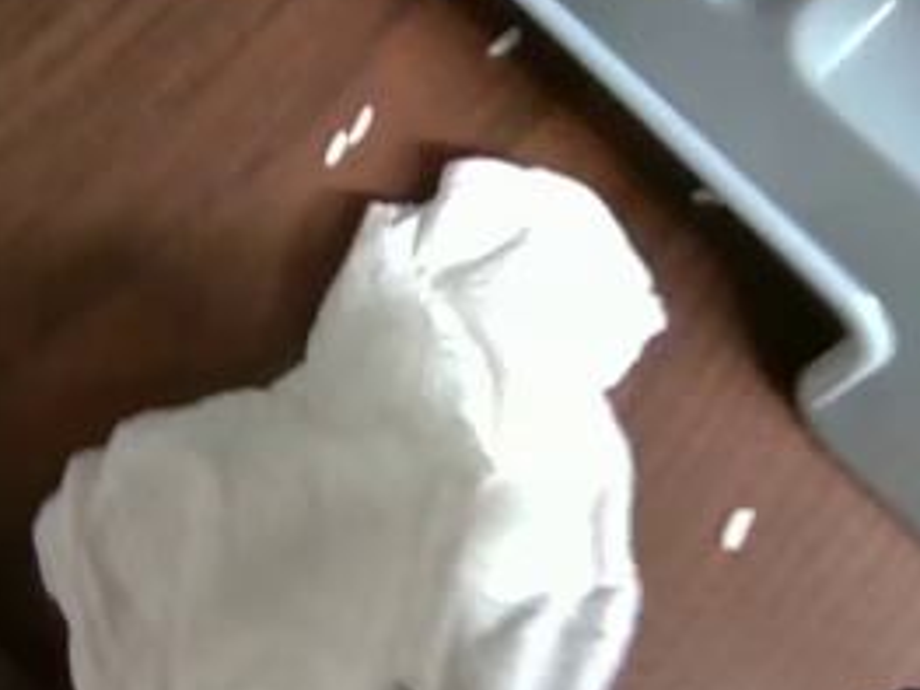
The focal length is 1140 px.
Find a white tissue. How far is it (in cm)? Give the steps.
Pixel: (344, 583)
Edges: (43, 570), (634, 570)
Apparent size = 634 - 43 = 591 px
True size ≈ 7.7 cm
Distance = focal length * true size / apparent size = 1140 * 7.7 / 591 = 14.9 cm
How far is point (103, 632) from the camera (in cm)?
13.1
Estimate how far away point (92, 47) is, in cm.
17.9
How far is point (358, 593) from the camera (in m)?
0.135
